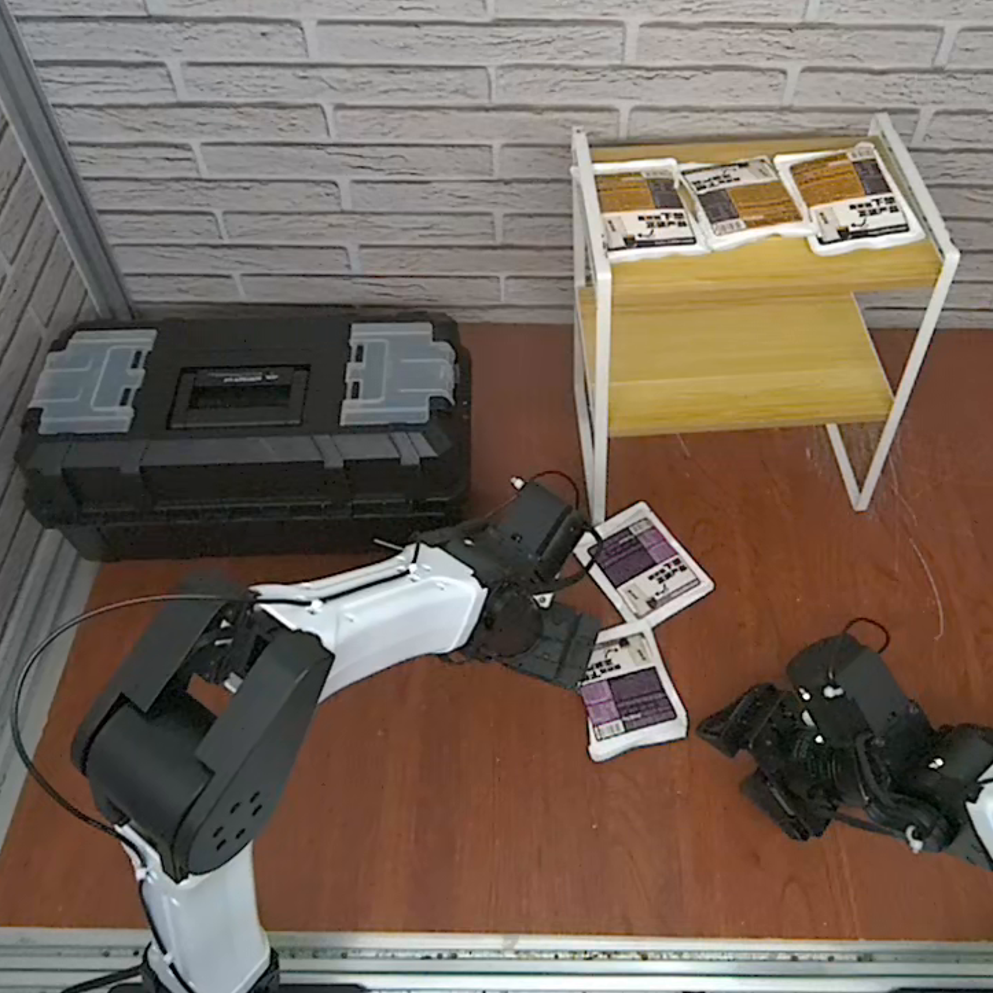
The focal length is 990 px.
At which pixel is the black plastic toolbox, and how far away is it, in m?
(143, 434), 0.904 m
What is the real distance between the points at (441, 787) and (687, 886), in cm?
22.7
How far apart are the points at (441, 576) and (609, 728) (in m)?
0.326
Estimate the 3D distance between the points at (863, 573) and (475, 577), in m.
0.510
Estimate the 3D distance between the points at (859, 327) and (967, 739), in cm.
47.6
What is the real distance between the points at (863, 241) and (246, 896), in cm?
66.7
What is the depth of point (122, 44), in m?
0.975
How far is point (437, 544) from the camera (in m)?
0.695
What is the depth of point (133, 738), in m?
0.498
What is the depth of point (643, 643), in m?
0.959
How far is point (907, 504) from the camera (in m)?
1.077
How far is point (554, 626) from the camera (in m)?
0.859
